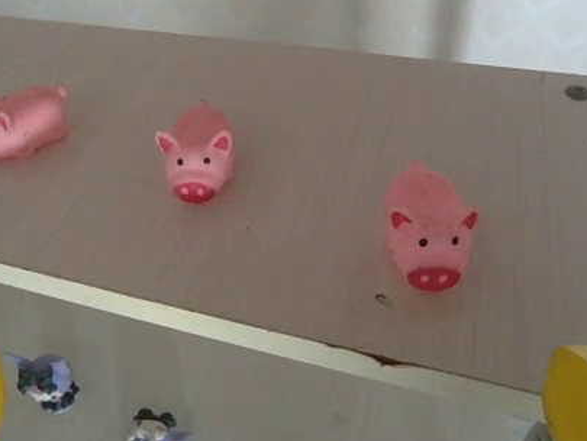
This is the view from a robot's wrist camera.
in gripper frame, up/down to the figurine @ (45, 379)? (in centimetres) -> 27.4 down
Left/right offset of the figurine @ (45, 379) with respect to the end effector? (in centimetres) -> 17.8 left
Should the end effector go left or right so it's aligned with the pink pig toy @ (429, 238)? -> right
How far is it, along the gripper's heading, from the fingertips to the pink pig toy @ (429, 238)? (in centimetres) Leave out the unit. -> 9.8
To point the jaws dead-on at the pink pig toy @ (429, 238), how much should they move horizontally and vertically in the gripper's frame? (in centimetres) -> 5.4 right, 3.8 down
